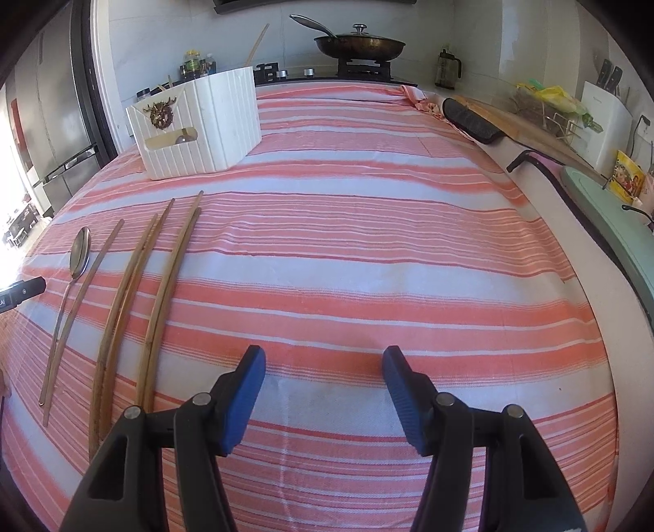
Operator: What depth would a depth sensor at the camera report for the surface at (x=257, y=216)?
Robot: The surface at (x=257, y=216) sits about 200 mm away.
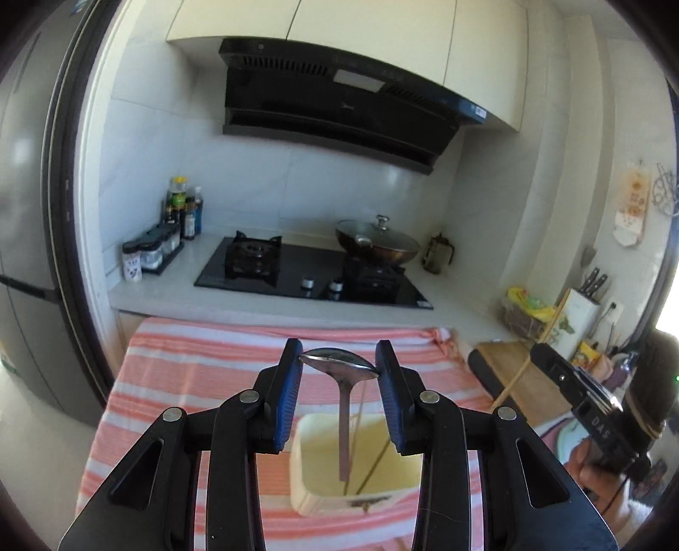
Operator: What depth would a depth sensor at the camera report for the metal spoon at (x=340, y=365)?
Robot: The metal spoon at (x=340, y=365) sits about 109 mm away.
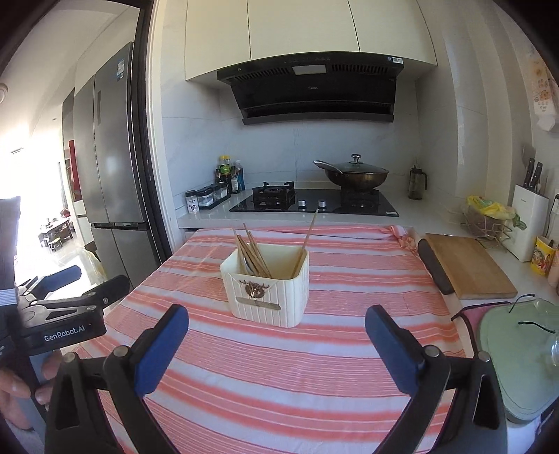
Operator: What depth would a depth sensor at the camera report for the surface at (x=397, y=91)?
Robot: The surface at (x=397, y=91) sits about 886 mm away.
